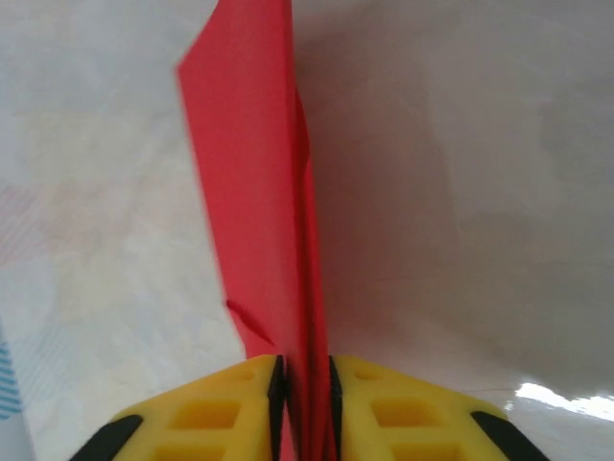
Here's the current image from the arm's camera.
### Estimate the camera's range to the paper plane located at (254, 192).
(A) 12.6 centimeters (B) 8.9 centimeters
A

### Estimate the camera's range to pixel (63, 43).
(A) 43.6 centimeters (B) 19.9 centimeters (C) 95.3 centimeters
B

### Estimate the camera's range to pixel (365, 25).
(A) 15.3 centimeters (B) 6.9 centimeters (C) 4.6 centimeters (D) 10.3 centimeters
D

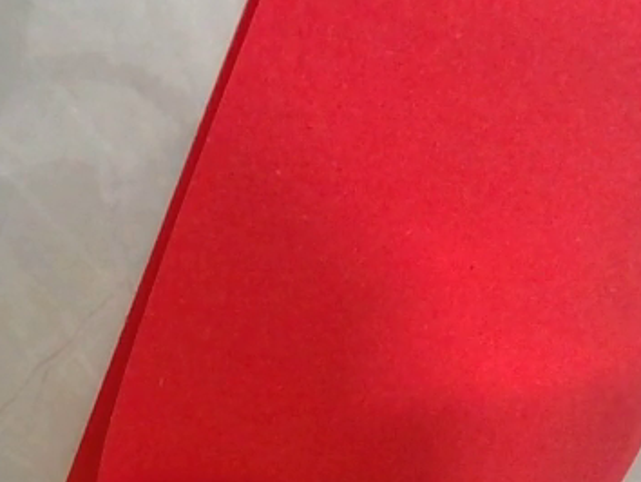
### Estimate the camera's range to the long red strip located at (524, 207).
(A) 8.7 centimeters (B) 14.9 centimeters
A

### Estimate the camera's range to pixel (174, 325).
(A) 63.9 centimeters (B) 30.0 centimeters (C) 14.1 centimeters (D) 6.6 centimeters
D

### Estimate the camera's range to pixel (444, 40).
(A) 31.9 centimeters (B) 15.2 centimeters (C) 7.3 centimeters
C

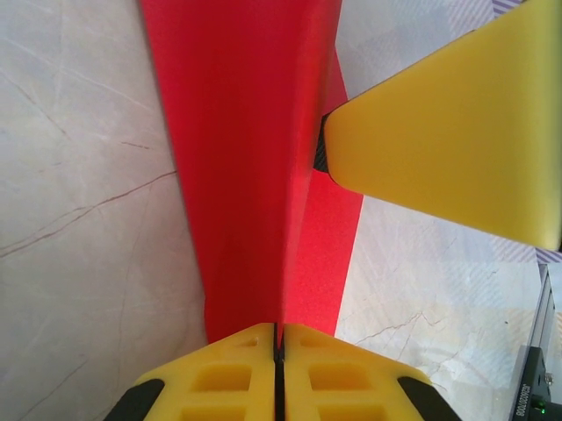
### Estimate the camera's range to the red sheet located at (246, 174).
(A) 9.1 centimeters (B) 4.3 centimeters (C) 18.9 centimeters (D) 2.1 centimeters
A

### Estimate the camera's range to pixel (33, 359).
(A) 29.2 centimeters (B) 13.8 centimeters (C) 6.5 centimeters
C

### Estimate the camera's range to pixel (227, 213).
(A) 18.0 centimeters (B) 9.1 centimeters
B

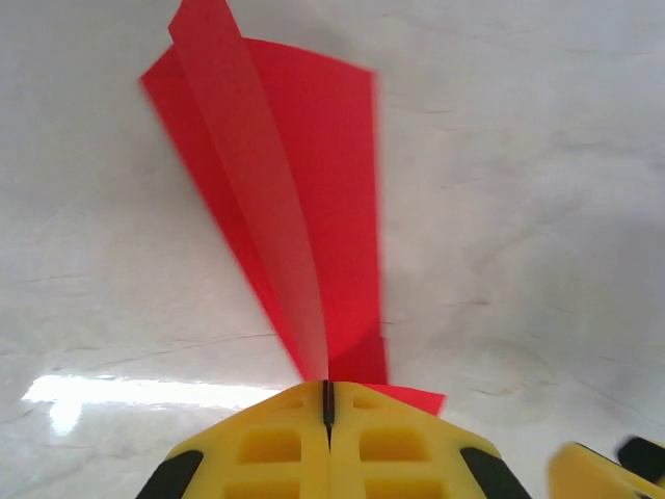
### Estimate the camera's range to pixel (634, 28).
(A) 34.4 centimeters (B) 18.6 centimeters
B

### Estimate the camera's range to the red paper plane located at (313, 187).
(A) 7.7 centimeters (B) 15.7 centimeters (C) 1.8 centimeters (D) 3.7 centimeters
B

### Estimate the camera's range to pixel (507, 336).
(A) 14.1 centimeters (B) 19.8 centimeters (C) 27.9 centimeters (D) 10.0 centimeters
B

